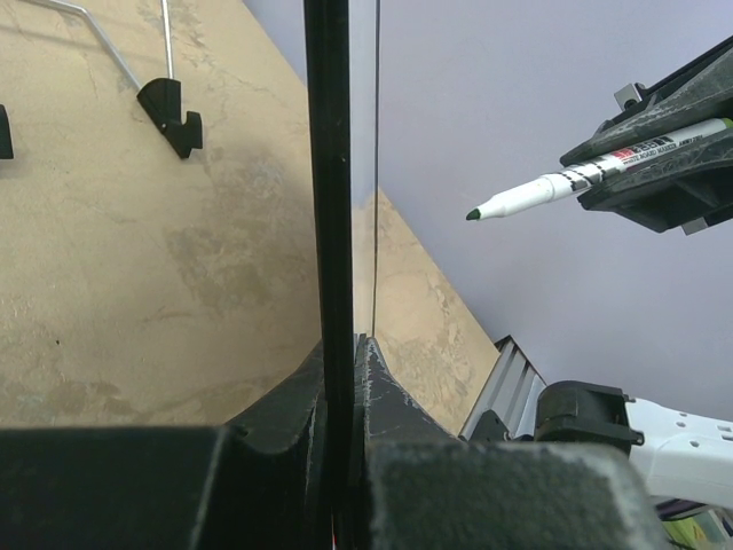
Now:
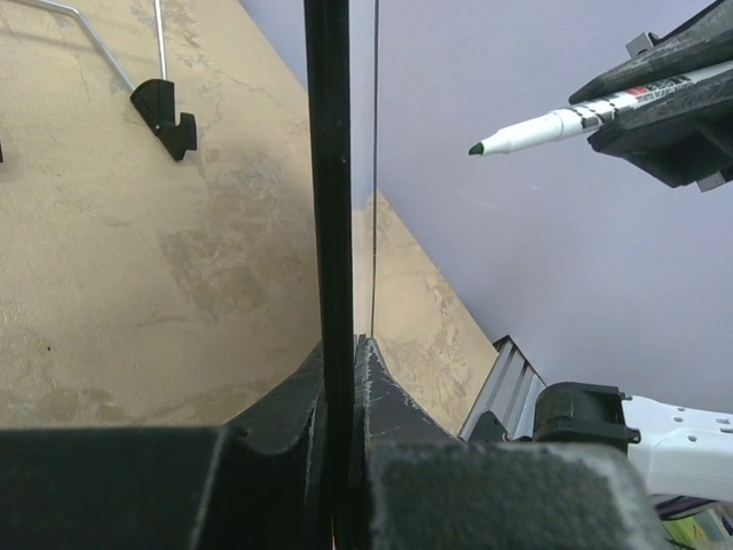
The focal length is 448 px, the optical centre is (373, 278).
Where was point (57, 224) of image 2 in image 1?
[66, 220]
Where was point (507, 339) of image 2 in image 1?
[509, 339]
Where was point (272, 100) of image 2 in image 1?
[276, 100]
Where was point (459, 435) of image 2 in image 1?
[461, 434]
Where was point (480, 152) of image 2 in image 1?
moved
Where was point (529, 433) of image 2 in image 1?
[531, 432]
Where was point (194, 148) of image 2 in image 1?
[199, 146]
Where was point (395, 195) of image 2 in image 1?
[398, 195]
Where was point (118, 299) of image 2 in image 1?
[125, 295]
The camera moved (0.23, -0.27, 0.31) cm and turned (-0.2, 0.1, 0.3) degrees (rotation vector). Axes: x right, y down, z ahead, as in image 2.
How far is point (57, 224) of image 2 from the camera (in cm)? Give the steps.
In image 1: (66, 220)
Lens distortion: small
Corrected for the turn = (66, 220) rotated by (0.2, -0.1, -0.3) degrees = (64, 220)
Shift in x = 64 − 57 = 7 px, too small to triangulate
Estimated depth ≈ 28.3 cm
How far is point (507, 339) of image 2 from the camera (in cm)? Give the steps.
In image 1: (509, 339)
Lens distortion: small
Corrected for the turn = (509, 339) rotated by (0.2, -0.1, -0.3) degrees = (508, 337)
Shift in y = 337 − 339 = -2 px, too small to triangulate
Estimated depth ≈ 67.9 cm
